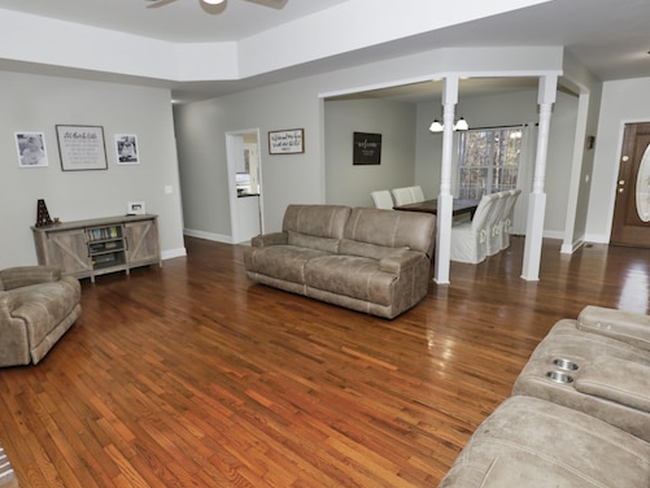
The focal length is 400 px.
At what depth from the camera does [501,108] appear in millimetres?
7754

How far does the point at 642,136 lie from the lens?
21.8 ft

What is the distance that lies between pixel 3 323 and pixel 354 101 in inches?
238

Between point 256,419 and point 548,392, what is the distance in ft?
4.97

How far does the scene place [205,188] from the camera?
7.53m

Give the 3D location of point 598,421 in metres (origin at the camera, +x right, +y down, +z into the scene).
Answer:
(1.01, 0.66, 1.56)

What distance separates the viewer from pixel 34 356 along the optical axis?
9.29 feet

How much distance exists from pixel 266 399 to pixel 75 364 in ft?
5.21

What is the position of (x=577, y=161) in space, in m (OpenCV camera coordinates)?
(3.67, -1.20, 6.11)

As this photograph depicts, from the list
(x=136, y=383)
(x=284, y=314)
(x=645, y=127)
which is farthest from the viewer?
(x=645, y=127)

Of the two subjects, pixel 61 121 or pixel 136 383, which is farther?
pixel 61 121

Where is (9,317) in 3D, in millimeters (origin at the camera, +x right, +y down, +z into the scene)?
(-2307, 536, 2756)

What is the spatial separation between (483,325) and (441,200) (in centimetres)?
164

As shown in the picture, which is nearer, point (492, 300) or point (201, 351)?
point (201, 351)

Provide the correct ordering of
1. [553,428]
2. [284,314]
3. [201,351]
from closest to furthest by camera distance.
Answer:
[553,428]
[201,351]
[284,314]

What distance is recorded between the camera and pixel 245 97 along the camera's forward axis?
6.48 metres

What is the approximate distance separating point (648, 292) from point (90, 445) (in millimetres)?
5373

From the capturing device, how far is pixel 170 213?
6.29m

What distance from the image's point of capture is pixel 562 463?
4.31 ft

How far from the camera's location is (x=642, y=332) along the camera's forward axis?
2.18m

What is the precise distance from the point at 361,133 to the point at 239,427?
6.02 meters

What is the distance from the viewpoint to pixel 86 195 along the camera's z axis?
208 inches

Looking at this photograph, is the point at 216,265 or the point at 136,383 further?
the point at 216,265
